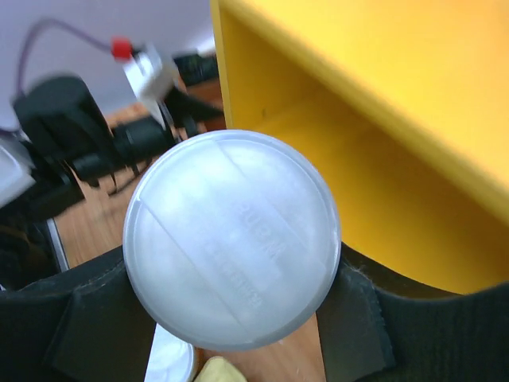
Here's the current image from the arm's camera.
the glossy white plastic lid at pixel column 232, row 232 depth: 4 inches.
required jaw opening for the glossy white plastic lid at pixel column 232, row 232: 3 inches.
